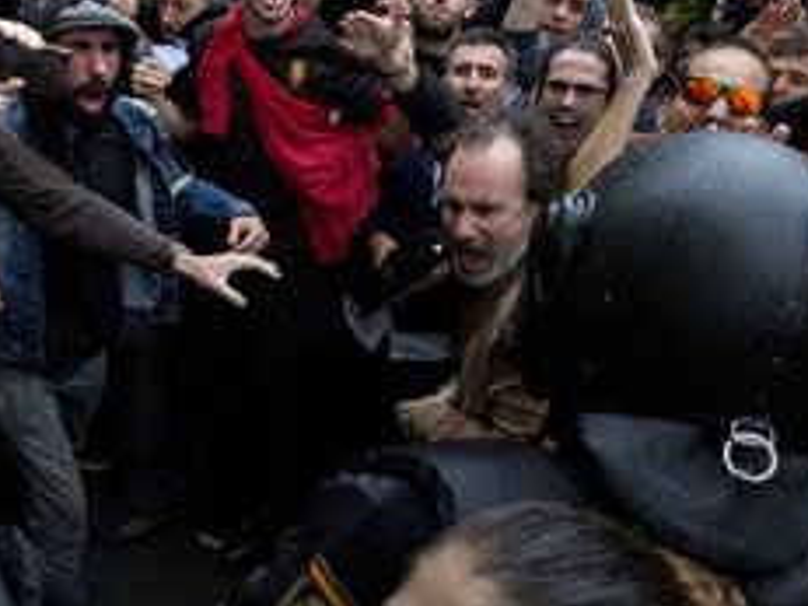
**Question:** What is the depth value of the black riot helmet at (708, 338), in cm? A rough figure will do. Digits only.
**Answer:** 116

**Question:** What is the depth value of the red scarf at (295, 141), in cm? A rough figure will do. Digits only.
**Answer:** 252

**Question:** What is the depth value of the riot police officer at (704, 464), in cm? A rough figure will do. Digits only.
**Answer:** 115

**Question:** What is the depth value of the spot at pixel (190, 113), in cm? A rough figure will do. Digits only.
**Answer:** 268

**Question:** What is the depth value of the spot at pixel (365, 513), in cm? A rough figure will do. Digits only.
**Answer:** 118

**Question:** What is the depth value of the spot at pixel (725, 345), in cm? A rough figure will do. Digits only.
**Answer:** 116

